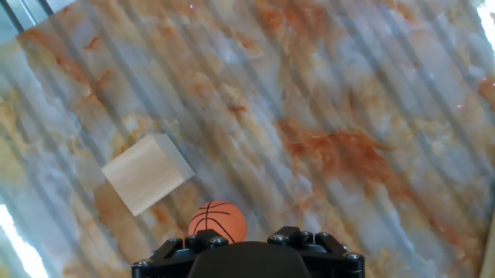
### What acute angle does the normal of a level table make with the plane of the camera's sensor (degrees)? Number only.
87

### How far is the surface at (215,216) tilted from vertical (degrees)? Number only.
49

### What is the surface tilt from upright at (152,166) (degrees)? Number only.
89

